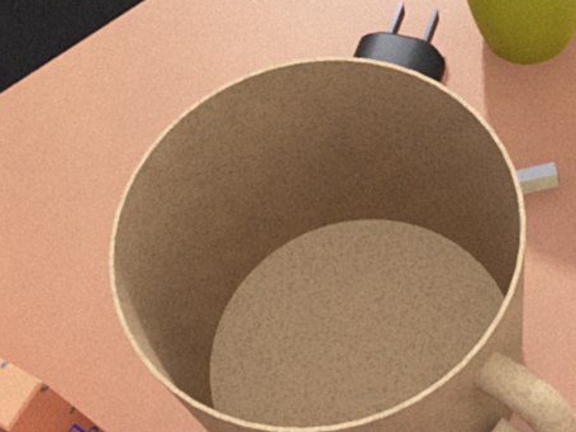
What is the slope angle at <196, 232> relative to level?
90 degrees.
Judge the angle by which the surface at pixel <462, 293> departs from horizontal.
0 degrees.
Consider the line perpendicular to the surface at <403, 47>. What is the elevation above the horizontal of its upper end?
90 degrees.
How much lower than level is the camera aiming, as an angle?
59 degrees.
